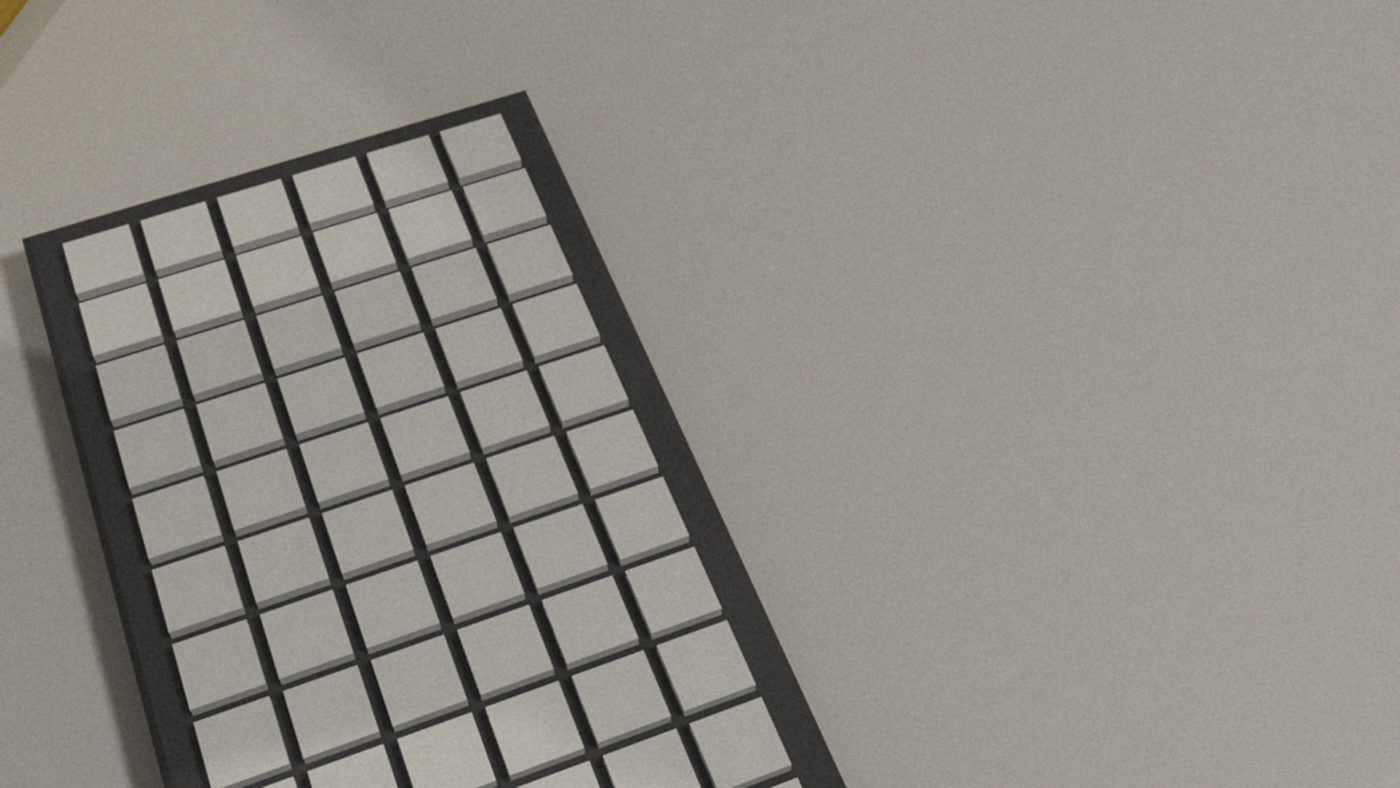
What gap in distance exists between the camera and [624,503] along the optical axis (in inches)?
16.80

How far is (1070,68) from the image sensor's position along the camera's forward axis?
51.8 cm

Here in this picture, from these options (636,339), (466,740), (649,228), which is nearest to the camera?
(466,740)

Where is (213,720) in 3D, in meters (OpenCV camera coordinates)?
(-0.100, 0.067, 0.399)

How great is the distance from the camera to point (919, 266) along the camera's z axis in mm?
483

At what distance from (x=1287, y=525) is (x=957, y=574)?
77 millimetres

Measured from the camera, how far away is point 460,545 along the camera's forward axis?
424mm

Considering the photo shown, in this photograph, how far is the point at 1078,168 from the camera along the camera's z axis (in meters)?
0.50

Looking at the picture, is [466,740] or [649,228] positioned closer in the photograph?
[466,740]

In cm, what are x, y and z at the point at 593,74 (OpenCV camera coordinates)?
(-2.8, -8.5, 51.7)

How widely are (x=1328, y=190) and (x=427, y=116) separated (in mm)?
234

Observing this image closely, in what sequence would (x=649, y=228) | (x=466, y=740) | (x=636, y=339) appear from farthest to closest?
1. (x=649, y=228)
2. (x=636, y=339)
3. (x=466, y=740)

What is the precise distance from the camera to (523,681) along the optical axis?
405 millimetres

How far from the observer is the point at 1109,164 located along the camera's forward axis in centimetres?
50.0

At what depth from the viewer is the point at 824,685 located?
0.42 m

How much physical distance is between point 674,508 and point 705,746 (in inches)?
2.21

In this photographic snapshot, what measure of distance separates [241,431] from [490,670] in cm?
8.4

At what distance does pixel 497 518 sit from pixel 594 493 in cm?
2.2

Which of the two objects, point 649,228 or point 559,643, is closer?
point 559,643

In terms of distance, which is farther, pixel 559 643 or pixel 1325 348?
pixel 1325 348

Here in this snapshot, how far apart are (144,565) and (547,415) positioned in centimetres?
9.5

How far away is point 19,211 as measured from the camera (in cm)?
49.3

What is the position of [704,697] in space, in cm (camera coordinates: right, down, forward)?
(0.1, 6.3, 40.2)
